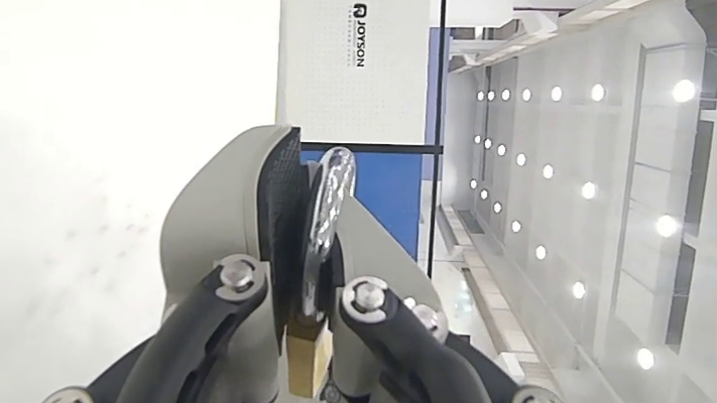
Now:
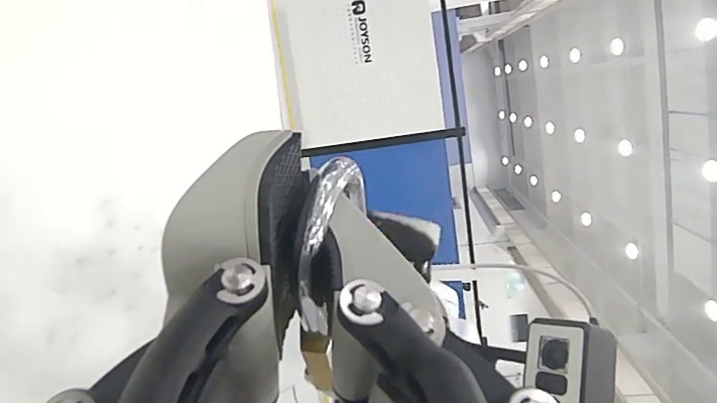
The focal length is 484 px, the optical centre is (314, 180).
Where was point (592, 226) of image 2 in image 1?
[545, 260]
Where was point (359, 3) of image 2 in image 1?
[361, 6]
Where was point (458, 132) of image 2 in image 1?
[436, 149]
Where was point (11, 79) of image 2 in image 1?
[32, 34]
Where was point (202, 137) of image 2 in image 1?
[201, 120]
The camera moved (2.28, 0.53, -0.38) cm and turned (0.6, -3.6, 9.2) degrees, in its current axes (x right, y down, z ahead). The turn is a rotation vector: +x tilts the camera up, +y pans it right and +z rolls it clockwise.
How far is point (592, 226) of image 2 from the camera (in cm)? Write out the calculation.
Same point in image 1: (545, 260)
Lens distortion: small
Corrected for the turn = (545, 260) rotated by (-0.6, 3.6, -9.2) degrees = (595, 226)
Parallax in x = 595 − 592 = 3 px, too small to triangulate
Depth by eye ≈ 770.8 cm
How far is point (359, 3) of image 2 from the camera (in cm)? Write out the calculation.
Same point in image 1: (361, 6)
Lens distortion: small
Corrected for the turn = (361, 6) rotated by (-0.6, 3.6, -9.2) degrees = (363, 3)
Parallax in x = 363 − 359 = 4 px, too small to triangulate
Depth by eye ≈ 307.5 cm
